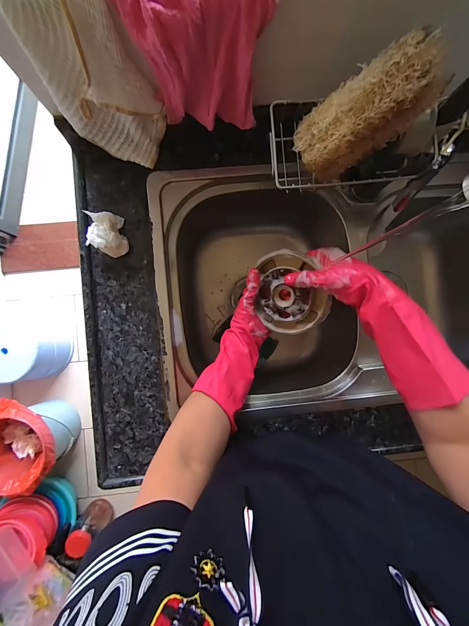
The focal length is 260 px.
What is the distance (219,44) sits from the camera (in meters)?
0.29

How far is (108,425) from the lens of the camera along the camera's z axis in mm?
408

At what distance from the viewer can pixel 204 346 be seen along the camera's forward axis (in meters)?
0.59

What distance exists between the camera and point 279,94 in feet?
1.17

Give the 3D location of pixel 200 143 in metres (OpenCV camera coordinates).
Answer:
(-0.053, -0.269, 0.416)

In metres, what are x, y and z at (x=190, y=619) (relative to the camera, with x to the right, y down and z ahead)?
(-0.024, 0.165, 0.142)

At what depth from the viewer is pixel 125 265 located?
42.1cm

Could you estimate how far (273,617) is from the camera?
0.14m

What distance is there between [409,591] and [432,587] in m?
0.02

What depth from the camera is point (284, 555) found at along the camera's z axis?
0.562 feet

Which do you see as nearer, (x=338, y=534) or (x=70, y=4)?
(x=338, y=534)

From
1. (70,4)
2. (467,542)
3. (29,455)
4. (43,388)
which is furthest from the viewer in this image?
(43,388)

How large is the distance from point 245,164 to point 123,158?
0.20 m

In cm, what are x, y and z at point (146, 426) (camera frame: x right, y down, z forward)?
(-13.7, 17.8, 41.2)

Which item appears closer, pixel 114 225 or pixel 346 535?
pixel 346 535

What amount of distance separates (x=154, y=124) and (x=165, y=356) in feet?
1.13

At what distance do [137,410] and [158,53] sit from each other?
0.45 m

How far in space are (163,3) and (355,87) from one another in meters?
0.20

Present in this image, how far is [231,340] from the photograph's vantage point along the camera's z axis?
16.61 inches

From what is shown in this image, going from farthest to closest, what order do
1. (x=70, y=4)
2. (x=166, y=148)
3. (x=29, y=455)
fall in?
(x=29, y=455)
(x=166, y=148)
(x=70, y=4)

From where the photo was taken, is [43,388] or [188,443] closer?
[188,443]

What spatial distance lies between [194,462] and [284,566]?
0.501 ft

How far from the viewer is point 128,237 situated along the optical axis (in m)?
0.42
